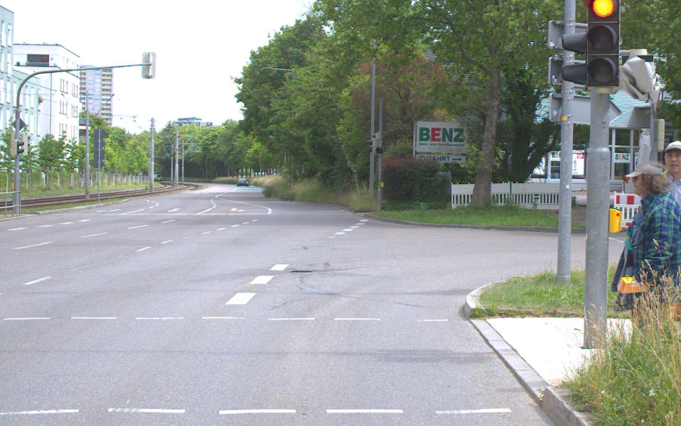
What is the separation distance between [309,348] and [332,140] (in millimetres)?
65254

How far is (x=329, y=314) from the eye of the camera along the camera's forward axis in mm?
16790

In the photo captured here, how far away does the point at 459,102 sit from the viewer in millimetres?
54337

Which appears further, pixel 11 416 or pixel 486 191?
pixel 486 191

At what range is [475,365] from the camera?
12438mm

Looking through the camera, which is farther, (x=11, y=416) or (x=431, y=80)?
(x=431, y=80)

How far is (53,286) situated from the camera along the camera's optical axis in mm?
20314

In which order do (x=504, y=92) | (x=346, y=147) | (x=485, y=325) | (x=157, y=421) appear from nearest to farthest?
(x=157, y=421) → (x=485, y=325) → (x=504, y=92) → (x=346, y=147)

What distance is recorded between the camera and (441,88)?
54044 millimetres

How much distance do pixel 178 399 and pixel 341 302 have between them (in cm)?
769

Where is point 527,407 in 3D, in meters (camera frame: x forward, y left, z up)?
(10.26, -1.29, -1.33)

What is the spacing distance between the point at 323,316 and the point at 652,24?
31.2 m

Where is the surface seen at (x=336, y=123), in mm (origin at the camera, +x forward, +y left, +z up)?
(75793, 200, 4508)

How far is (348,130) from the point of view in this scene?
226 ft

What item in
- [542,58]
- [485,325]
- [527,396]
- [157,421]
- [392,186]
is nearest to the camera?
[157,421]

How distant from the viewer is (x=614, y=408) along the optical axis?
8204mm

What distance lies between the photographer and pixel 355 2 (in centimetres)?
5052

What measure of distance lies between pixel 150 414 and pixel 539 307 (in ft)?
24.0

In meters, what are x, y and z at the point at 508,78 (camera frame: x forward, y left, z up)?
(51.38, -5.80, 4.59)

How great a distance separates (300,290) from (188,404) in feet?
31.4

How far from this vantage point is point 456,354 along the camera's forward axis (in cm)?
1313

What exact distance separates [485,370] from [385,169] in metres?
50.4

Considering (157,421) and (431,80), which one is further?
(431,80)
